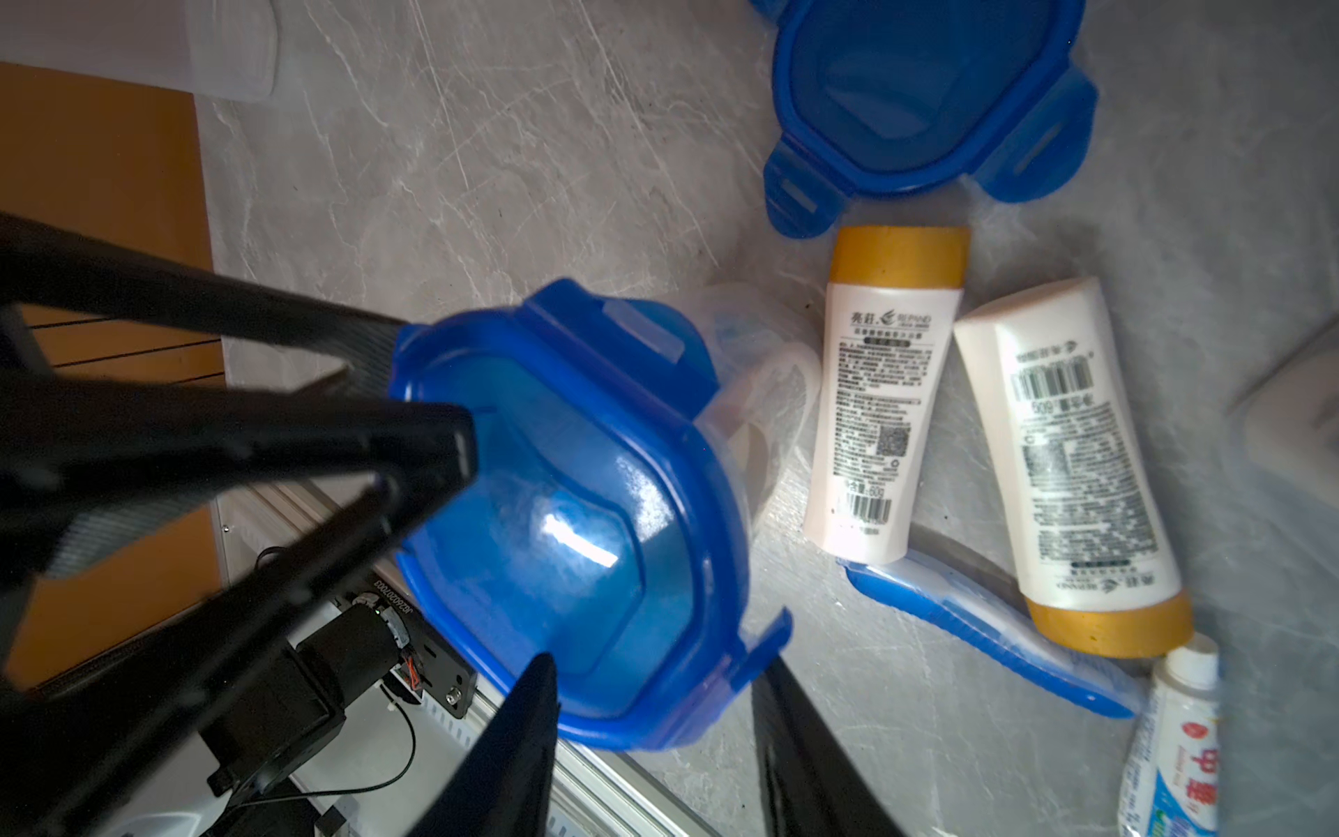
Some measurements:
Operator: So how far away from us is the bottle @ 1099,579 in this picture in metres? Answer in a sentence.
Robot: Along the camera's viewing axis, the bottle @ 1099,579 is 0.154 m out.
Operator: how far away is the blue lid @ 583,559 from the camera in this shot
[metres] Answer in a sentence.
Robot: The picture puts the blue lid @ 583,559 at a depth of 0.086 m.
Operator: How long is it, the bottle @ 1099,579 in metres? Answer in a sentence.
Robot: From one end to the other, the bottle @ 1099,579 is roughly 0.120 m.
